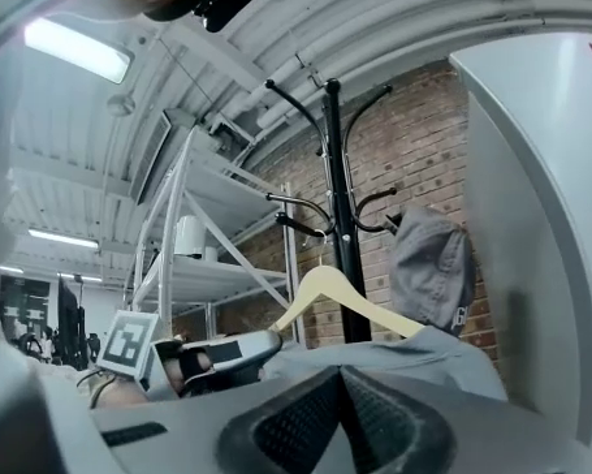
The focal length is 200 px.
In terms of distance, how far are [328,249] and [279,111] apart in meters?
0.978

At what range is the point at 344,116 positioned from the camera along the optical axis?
120.1cm

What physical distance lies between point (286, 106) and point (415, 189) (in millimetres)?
977

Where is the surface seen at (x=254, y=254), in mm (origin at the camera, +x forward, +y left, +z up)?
(1419, 298, -121)

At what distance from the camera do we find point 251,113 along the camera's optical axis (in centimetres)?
148.6

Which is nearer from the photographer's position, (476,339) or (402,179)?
(476,339)

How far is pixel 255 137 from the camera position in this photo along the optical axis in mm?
1486

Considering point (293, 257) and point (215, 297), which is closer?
point (293, 257)

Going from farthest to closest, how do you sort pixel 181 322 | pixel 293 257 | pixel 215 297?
pixel 181 322, pixel 215 297, pixel 293 257

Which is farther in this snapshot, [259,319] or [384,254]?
[259,319]

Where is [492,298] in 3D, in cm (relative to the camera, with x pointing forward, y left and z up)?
(36.4, -54.6, -15.5)

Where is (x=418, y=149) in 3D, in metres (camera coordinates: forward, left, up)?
(0.796, -0.549, 0.438)

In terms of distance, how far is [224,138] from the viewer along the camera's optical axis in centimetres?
164.7

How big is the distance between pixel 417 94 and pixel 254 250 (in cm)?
141.4

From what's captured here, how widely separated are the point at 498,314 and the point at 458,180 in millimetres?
564

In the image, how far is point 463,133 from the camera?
658 millimetres

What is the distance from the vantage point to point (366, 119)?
106.6cm

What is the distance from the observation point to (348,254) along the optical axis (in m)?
0.357

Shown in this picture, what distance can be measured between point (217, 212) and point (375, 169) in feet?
3.025

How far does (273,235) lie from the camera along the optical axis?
52.02 inches

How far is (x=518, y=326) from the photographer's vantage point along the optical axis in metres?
0.195

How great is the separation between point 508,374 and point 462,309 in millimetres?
388

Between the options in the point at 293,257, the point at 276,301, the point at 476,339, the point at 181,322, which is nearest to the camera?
the point at 476,339
